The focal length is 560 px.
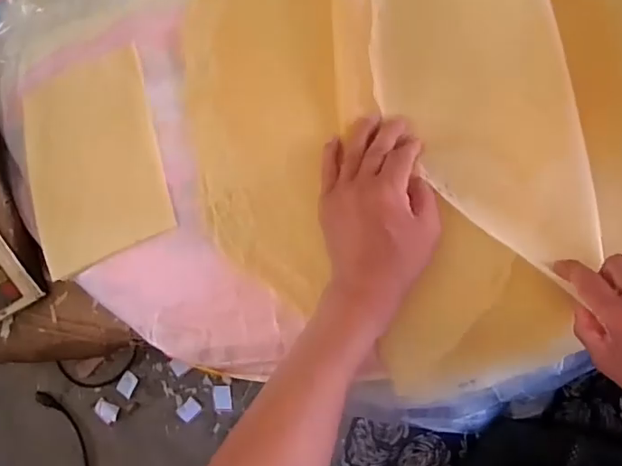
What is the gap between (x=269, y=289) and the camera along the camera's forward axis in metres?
0.44

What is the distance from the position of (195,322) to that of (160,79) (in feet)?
0.73

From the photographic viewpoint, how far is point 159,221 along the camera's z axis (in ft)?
1.51

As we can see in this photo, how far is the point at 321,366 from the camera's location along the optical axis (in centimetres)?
36.2

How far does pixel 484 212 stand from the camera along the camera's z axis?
0.40 meters

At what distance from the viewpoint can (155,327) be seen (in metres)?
0.46

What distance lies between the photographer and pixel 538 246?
1.280ft

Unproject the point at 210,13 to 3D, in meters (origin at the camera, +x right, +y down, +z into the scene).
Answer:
(-0.103, -0.204, 0.497)

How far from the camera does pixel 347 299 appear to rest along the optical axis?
37.3cm

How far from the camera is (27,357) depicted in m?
0.56

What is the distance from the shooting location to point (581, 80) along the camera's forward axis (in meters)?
0.41

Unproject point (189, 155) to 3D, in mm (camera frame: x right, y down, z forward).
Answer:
(-107, -65, 475)

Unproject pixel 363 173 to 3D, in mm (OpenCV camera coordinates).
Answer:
(38, -44, 406)
